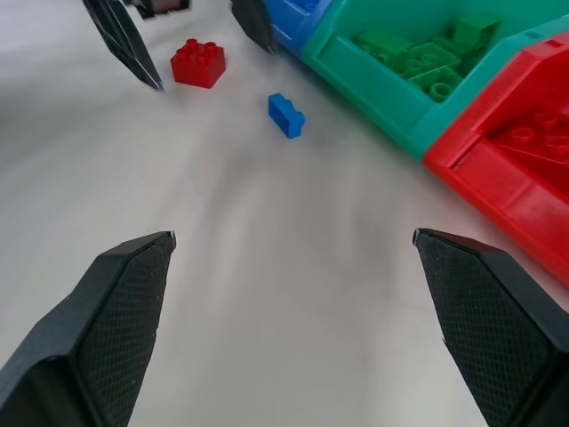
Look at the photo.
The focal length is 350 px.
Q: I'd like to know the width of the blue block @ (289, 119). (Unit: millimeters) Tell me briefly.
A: A gripper closing on the blue block @ (289, 119) needs an opening of about 15 mm.
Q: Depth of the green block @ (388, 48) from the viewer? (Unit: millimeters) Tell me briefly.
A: Relative to the camera, the green block @ (388, 48) sits at a depth of 228 mm.
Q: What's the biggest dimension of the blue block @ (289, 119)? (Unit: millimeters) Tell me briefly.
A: At its longest, the blue block @ (289, 119) measures roughly 33 mm.
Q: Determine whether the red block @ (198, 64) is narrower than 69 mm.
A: Yep
